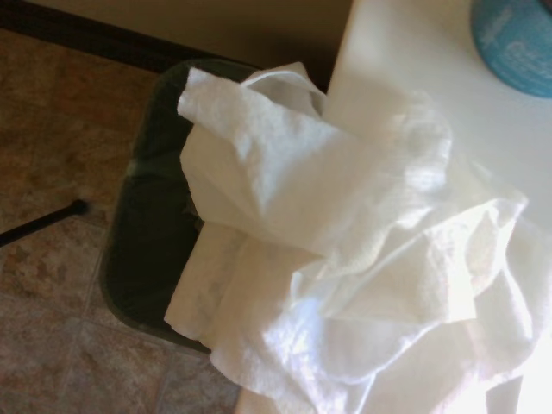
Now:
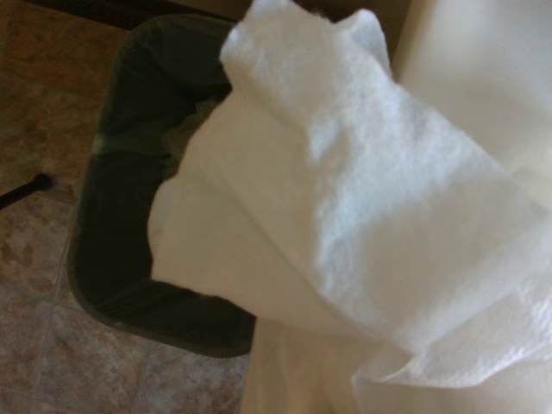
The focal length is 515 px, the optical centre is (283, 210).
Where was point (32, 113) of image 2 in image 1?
[73, 145]
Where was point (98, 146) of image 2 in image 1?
[132, 169]
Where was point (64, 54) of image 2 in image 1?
[104, 94]
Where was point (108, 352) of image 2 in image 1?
[129, 367]
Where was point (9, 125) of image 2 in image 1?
[52, 156]
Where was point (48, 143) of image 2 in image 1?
[86, 172]
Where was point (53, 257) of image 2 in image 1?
[84, 276]
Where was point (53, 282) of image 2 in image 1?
[83, 299]
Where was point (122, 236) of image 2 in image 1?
[148, 251]
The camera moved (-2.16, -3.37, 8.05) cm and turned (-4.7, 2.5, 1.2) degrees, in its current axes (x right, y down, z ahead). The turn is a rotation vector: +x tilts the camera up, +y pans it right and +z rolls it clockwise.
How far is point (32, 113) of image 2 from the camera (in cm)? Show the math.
In image 1: (73, 145)
Lens distortion: small
Without the rotation = (73, 145) rotated by (4.7, -2.5, -1.2) degrees = (41, 105)
Shift in x = 41 - 32 = 9 px, too small to triangulate
Depth by eye ~ 100.4 cm
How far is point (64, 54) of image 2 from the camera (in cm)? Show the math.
In image 1: (104, 94)
Lens distortion: small
Without the rotation = (104, 94) rotated by (4.7, -2.5, -1.2) degrees = (71, 51)
Shift in x = 71 - 64 = 7 px, too small to triangulate
Depth by eye ~ 99.1 cm
